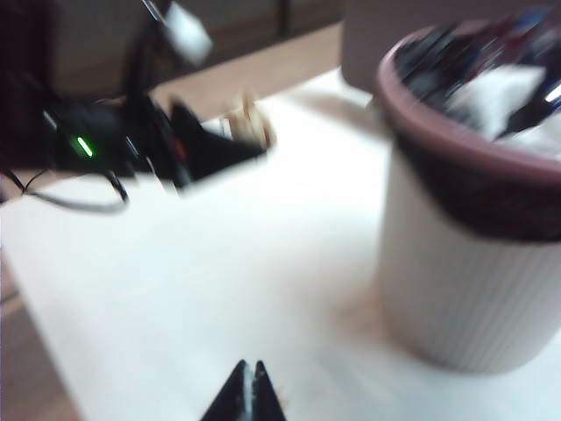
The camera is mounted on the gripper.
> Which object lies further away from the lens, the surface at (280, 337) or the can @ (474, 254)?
The surface at (280, 337).
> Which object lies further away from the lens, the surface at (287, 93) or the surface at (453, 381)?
The surface at (287, 93).
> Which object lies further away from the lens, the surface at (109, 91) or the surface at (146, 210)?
The surface at (109, 91).
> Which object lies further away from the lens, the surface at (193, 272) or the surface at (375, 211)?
The surface at (375, 211).
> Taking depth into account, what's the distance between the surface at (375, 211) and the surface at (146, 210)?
348 millimetres.
